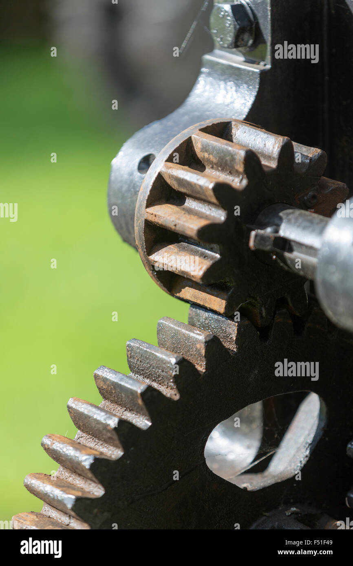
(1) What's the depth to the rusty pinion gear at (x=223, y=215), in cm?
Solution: Estimated at 57.6cm.
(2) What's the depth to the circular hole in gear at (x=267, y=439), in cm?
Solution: Estimated at 70.1cm.
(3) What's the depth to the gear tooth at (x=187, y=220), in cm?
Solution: Estimated at 58.1cm.
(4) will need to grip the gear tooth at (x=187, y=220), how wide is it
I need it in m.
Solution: The gear tooth at (x=187, y=220): about 0.018m.
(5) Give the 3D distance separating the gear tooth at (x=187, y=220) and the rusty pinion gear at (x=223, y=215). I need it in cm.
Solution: Roughly 2.0cm in a straight line.
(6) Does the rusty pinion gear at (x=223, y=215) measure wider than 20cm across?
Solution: No.
